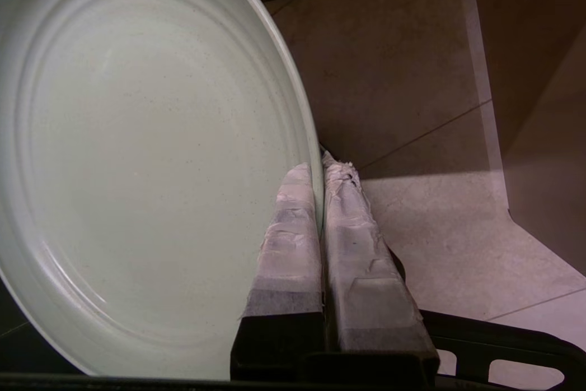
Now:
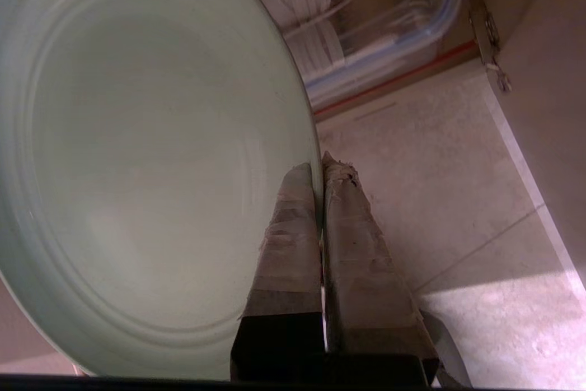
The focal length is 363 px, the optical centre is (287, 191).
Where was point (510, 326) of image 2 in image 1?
[428, 222]
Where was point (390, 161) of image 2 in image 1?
[353, 35]
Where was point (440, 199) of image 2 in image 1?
[392, 82]
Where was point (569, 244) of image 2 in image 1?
[503, 124]
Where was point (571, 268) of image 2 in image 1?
[498, 168]
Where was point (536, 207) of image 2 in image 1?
[481, 103]
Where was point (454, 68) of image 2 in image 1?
out of view
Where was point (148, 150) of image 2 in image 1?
out of view
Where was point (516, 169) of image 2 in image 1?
[471, 61]
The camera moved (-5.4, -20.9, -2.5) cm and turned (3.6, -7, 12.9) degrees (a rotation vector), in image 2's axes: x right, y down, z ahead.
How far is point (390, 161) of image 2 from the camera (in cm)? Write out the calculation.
Same point in image 1: (353, 35)
Lens distortion: small
With the camera's turn undone = (353, 35) rotated by (-3.6, 7, -12.9) degrees = (363, 42)
Disparity in y = 42 - 161 = -119 px
Pixels from centre = 42 - 191 = -149 px
Depth = (focal length * move down - pixels from centre * move ahead) / disparity = (363 * (-20.9) - (-149) * (-2.5)) / (-119) = (-7586.7 - 372.5) / (-119) = -7959.2 / (-119) = 66.9 cm
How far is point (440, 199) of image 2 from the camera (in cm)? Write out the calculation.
Same point in image 1: (392, 82)
Lens distortion: small
With the camera's turn undone = (392, 82) rotated by (-3.6, 7, -12.9) degrees = (414, 77)
Disparity in y = 77 - 199 = -122 px
Pixels from centre = 77 - 191 = -114 px
Depth = (focal length * move down - pixels from centre * move ahead) / disparity = (363 * (-20.9) - (-114) * (-2.5)) / (-122) = (-7586.7 - 285) / (-122) = -7871.7 / (-122) = 64.5 cm
